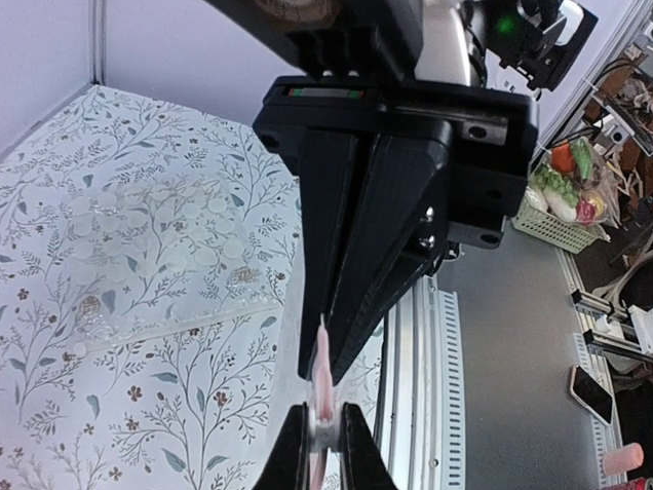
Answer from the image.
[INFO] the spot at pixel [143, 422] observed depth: 302mm
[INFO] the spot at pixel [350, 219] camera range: 105mm
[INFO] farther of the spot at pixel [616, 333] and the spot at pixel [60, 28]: the spot at pixel [616, 333]
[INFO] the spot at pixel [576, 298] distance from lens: 679mm
